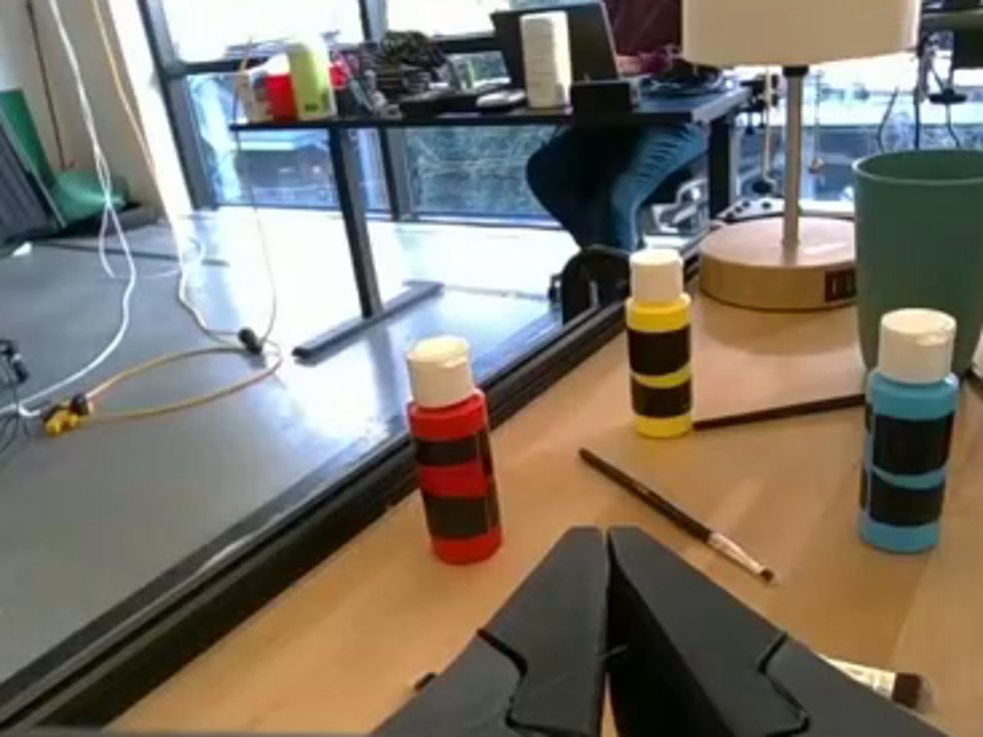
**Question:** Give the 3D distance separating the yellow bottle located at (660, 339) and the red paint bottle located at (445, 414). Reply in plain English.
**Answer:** As the crow flies, the yellow bottle located at (660, 339) to the red paint bottle located at (445, 414) is 14.3 cm.

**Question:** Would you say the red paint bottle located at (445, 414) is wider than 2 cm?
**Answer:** Yes.

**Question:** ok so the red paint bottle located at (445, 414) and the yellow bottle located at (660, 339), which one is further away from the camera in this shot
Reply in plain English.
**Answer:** For the red paint bottle located at (445, 414) versus the yellow bottle located at (660, 339), the deeper object is the yellow bottle.

